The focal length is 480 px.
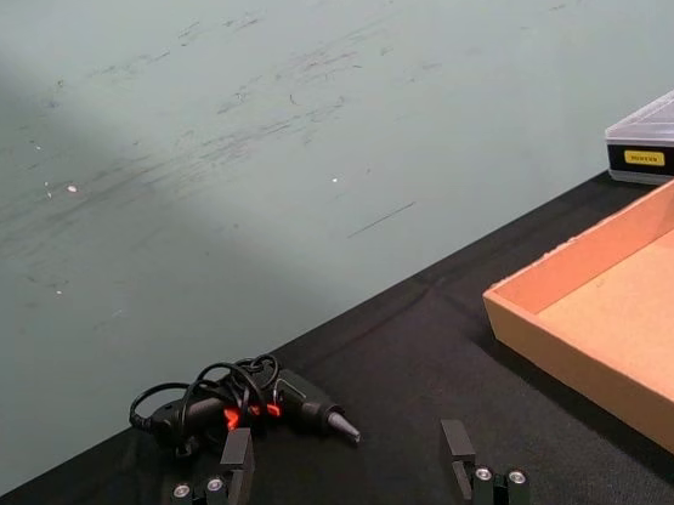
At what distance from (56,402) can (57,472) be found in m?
0.337

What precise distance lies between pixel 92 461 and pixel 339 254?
1.465ft

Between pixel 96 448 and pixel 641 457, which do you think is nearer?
pixel 641 457

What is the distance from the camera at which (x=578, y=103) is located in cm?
79.9

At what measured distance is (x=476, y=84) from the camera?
0.730m

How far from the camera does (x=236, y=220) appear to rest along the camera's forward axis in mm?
674

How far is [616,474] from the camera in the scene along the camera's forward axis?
0.230 metres

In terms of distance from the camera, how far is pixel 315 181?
0.694 meters

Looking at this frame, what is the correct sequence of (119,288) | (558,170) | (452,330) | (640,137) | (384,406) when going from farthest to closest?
(558,170)
(119,288)
(640,137)
(452,330)
(384,406)

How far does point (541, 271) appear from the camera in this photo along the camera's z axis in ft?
1.125

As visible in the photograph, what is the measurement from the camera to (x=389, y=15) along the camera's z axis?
2.160ft

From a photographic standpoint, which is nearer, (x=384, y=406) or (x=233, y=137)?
(x=384, y=406)

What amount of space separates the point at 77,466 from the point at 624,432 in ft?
1.288

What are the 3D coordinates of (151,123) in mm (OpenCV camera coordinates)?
(-237, -165, 603)

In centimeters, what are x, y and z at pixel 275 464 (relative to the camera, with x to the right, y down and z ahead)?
(-4.1, 13.9, 31.1)

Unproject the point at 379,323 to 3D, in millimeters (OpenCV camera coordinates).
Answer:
(36, 61, 413)

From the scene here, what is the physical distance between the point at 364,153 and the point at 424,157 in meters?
0.099

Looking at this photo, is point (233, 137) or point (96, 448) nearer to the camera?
point (96, 448)

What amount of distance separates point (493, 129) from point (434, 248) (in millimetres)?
211

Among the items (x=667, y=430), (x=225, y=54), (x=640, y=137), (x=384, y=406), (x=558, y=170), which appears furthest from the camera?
(x=558, y=170)

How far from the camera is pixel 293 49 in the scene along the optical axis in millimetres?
631

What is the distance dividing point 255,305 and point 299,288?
0.233 ft

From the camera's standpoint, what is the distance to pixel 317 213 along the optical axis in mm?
710
